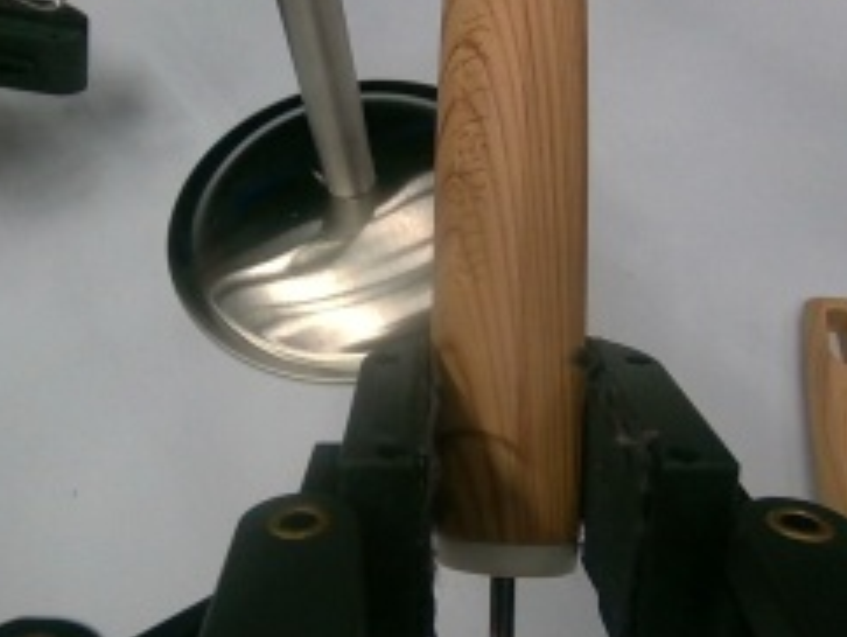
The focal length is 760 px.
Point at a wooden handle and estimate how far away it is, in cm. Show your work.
Pixel: (509, 134)
Edge pixels: (437, 261), (584, 265)
Apparent span = √((584 − 437)² + (265 − 261)²) = 147 px
Actual span ≈ 2.0 cm
Depth = focal length × actual span / apparent span = 760 × 2.0 / 147 = 10.3 cm
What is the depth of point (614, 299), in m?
0.267
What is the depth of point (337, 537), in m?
0.070
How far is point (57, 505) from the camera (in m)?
0.243
